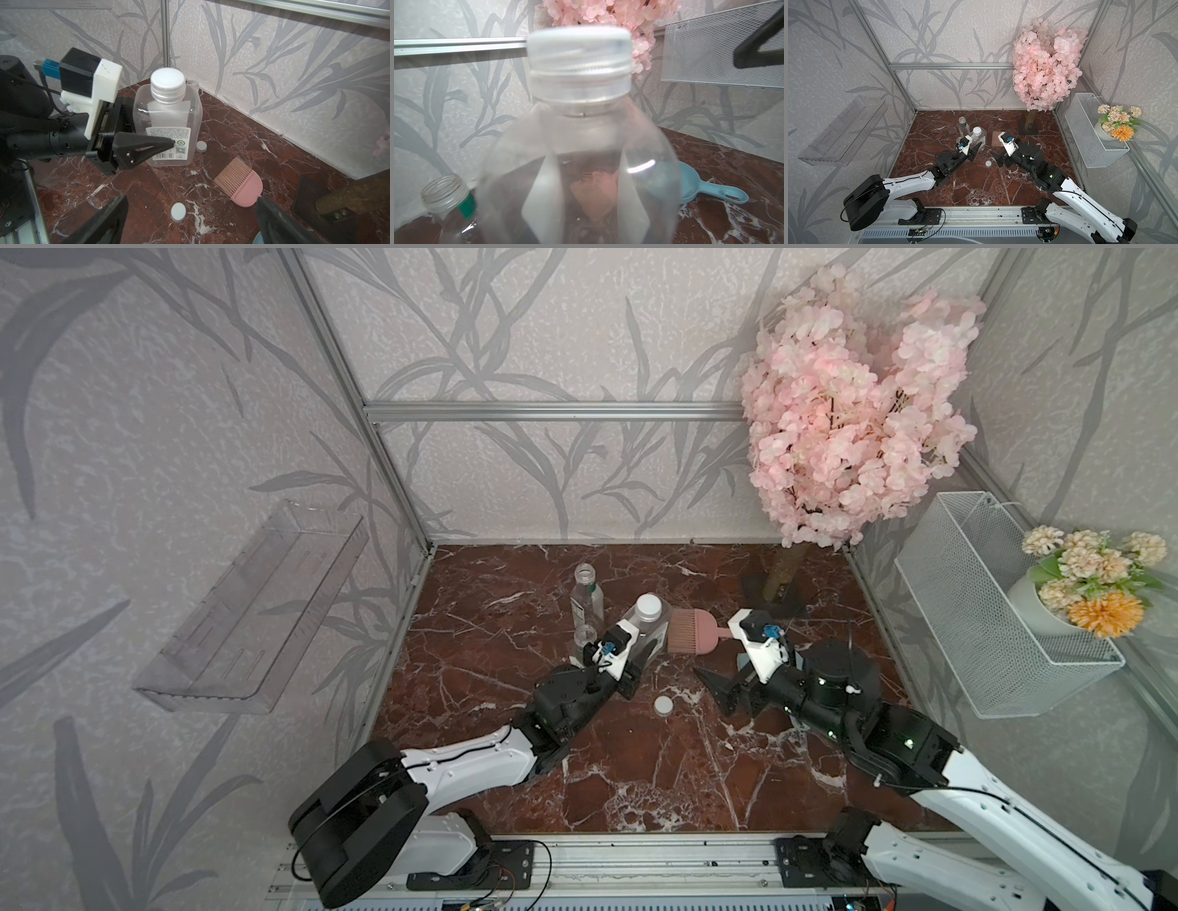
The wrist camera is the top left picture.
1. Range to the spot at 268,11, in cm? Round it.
approx. 46 cm
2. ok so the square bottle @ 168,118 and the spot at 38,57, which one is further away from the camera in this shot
the spot at 38,57
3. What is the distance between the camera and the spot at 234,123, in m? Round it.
approx. 0.60 m
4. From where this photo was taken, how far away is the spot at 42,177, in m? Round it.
approx. 0.39 m
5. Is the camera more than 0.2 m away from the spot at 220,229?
yes
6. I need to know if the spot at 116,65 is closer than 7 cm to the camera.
no
